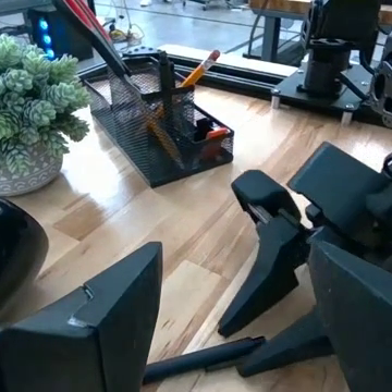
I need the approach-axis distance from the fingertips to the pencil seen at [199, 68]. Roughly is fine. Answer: 23 centimetres
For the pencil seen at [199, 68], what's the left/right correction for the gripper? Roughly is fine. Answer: 2 centimetres to the left
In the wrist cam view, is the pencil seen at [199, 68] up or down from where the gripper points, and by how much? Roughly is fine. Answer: 6 centimetres up
